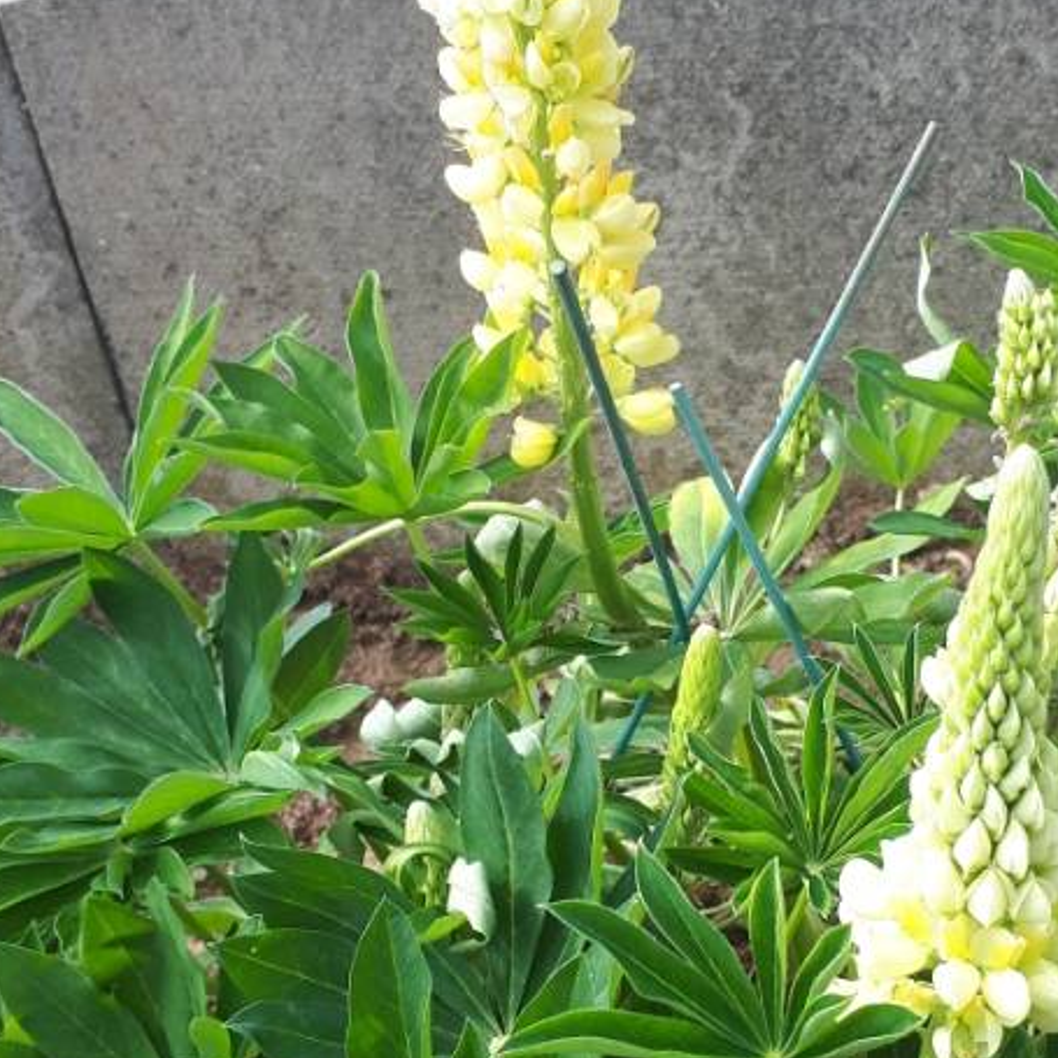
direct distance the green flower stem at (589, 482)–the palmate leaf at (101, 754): 17.7 cm.
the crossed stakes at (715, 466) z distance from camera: 80.9 cm.
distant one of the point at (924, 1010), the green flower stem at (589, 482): The green flower stem at (589, 482).
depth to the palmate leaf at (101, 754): 83.2 cm.
